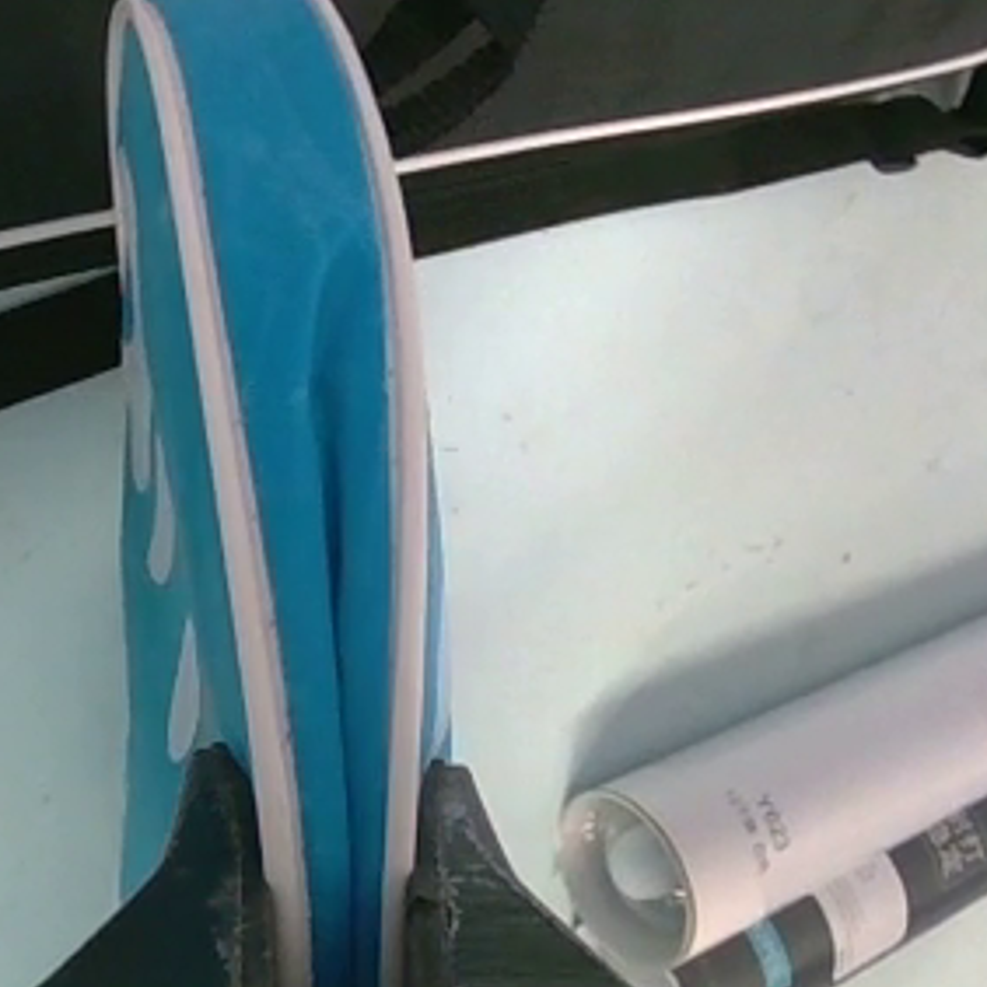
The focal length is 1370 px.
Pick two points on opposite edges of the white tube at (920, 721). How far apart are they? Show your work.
Real span ≈ 5.9 cm
Opposite edges: (894, 661), (957, 805)
Span in the image = √((957 − 894)² + (805 − 661)²) = 157 px
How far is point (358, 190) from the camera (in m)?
0.132
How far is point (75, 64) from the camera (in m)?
0.251
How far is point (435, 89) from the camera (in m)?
0.297
